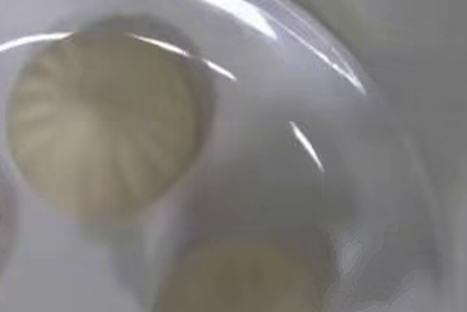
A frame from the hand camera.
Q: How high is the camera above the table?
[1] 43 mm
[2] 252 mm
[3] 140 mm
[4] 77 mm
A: [2] 252 mm
